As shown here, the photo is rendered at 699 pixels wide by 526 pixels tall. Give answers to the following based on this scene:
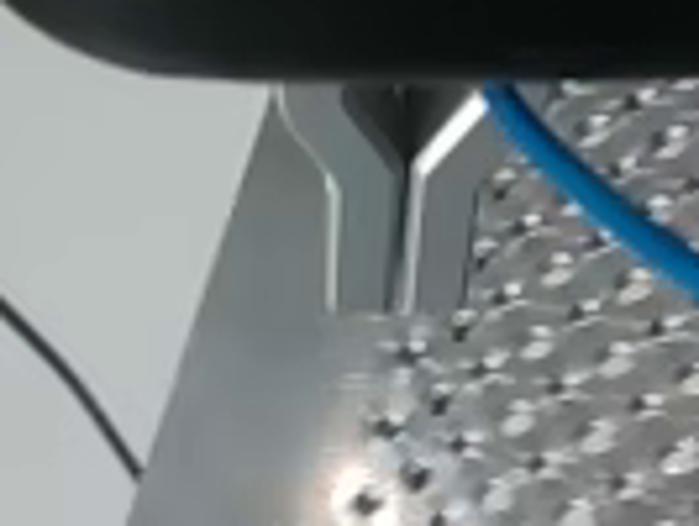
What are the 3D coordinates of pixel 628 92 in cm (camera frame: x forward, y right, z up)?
(41.9, 7.2, 4.5)

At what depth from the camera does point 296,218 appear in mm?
432

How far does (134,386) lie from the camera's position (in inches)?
45.60

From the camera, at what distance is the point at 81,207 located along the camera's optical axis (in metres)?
1.22

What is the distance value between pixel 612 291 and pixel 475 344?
0.04m

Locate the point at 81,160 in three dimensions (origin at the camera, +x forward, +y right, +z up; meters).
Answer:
(1.237, -0.210, 0.080)

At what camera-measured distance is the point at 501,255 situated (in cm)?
41.2

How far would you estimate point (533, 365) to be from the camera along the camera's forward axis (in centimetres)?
39.9

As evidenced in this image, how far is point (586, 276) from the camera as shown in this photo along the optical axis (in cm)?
40.3

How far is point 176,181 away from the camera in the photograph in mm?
1208

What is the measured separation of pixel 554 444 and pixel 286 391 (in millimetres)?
71

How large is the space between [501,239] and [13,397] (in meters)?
0.84

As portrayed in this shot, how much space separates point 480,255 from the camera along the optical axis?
1.359 ft

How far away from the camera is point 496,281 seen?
16.12 inches

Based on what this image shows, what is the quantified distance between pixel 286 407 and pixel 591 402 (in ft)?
0.26

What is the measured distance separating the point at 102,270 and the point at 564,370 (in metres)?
0.83

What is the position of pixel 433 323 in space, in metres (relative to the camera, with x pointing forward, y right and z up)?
(0.416, 0.022, -0.016)
